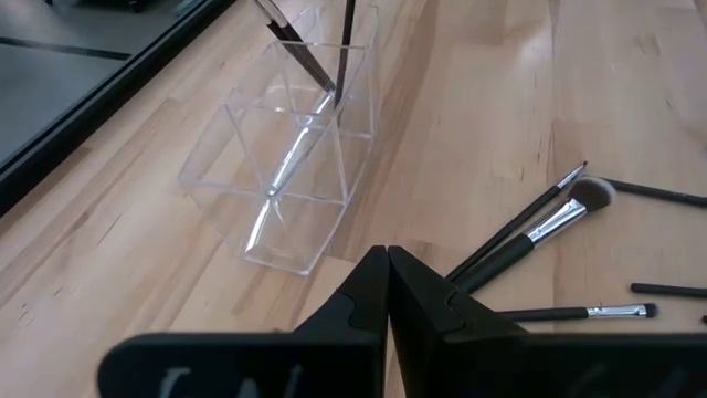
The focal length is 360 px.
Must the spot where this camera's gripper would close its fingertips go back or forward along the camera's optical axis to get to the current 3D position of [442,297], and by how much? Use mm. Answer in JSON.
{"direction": "back", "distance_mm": 38}

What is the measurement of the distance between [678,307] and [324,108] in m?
0.27

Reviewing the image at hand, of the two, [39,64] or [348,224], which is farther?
[39,64]

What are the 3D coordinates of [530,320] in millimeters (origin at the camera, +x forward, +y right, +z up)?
(188, 92, -62)

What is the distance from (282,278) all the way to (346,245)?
4.4cm

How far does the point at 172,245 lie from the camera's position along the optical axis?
0.24 m

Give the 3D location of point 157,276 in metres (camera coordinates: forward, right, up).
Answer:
(0.223, -0.125, -0.047)

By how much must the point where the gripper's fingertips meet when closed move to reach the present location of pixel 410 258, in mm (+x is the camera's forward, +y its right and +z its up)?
(-15, 4, 4)

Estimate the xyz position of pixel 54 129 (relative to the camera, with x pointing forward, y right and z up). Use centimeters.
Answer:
(30.0, -25.6, 6.2)

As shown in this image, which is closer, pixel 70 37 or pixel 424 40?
pixel 424 40

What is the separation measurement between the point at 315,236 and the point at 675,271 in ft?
0.69

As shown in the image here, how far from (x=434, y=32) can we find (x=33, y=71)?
2639mm

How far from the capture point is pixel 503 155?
0.861 feet

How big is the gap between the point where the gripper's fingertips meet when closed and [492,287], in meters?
0.12

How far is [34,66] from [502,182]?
9.231 feet

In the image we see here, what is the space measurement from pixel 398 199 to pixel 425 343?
0.596 ft

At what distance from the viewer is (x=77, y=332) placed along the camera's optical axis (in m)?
0.20

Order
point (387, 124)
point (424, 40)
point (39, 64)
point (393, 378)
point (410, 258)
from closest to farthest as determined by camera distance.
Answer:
point (410, 258) → point (393, 378) → point (387, 124) → point (424, 40) → point (39, 64)

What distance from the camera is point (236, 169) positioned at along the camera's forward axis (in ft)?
0.90

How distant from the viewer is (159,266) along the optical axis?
0.23 meters

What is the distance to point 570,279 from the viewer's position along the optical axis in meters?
0.20

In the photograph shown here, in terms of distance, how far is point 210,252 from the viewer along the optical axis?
231 millimetres

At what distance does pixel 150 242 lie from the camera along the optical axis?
23.9 centimetres

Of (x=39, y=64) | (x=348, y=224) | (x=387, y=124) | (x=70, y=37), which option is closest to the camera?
(x=348, y=224)

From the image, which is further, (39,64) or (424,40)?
(39,64)

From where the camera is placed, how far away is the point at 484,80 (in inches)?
12.56

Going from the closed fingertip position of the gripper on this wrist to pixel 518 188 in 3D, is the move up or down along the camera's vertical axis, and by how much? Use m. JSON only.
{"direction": "up", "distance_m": 0.029}
